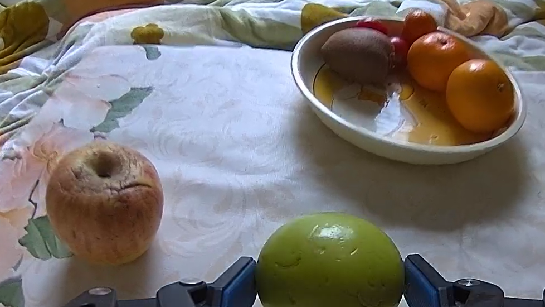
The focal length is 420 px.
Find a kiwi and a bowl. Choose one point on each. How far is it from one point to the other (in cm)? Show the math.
Kiwi: at (357, 53), depth: about 33.6 cm
Bowl: at (400, 121), depth: about 32.7 cm
Difference in the image plane: about 6.7 cm
Depth difference = 33.6 - 32.7 = 0.9 cm
Distance = sqrt(difference in the image plane^2 + depth difference^2) = sqrt(6.7^2 + 0.9^2) = 6.8 cm
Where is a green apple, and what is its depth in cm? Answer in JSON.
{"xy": [329, 273], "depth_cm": 12.0}
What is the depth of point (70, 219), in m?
0.181
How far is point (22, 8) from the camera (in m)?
0.704
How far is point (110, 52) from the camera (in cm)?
38.1
